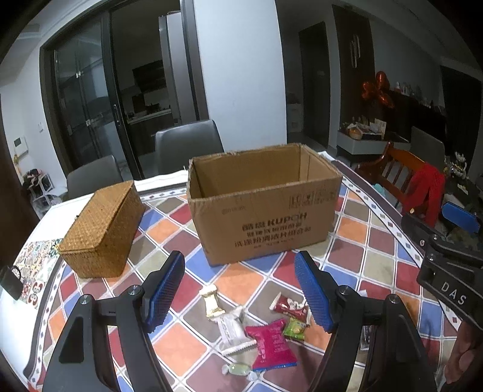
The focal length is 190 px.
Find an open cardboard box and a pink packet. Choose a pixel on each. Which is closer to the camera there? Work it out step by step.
Open cardboard box: at (263, 211), depth ≈ 25.8 cm
Pink packet: at (270, 344), depth ≈ 18.2 cm
Depths: 18.2 < 25.8
Closer to the camera: pink packet
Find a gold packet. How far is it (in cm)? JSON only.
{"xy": [212, 301], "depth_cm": 25.9}
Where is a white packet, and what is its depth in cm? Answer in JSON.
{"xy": [234, 330], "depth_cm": 20.5}
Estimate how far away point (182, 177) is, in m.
0.63
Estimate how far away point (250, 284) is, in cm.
28.8
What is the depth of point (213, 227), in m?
0.26
